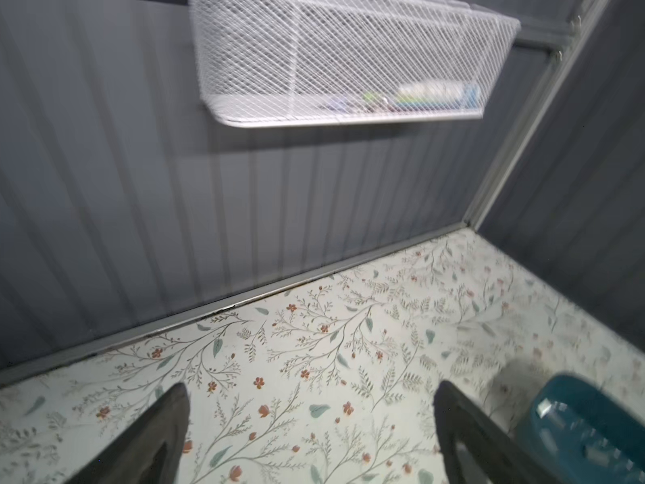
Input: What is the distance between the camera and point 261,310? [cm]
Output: 52.1 centimetres
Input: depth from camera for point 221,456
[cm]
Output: 35.0 centimetres
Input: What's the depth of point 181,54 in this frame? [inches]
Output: 11.8 inches
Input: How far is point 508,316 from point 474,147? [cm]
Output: 38.4 centimetres
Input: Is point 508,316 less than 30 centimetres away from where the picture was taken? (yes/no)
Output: No
